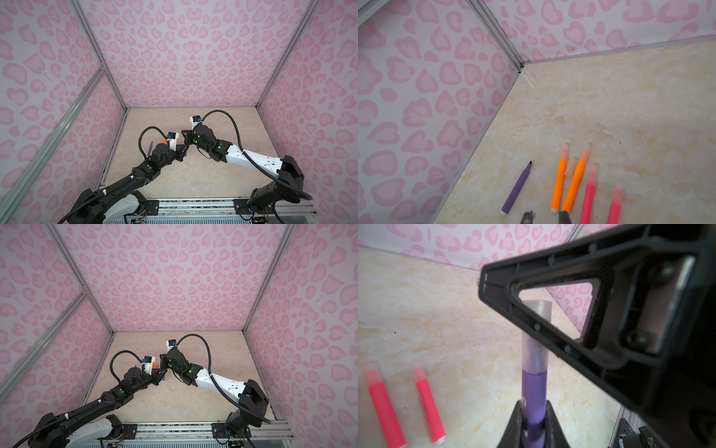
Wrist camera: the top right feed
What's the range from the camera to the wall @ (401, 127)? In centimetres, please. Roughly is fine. It's about 51 cm away.
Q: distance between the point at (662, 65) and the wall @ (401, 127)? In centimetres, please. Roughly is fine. About 68 cm.
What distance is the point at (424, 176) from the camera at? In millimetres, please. The camera is 555 mm from the point at (424, 176).
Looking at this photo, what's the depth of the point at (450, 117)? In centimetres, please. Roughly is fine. 60 cm.
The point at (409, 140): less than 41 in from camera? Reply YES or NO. YES
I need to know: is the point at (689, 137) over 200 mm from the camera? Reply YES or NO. YES
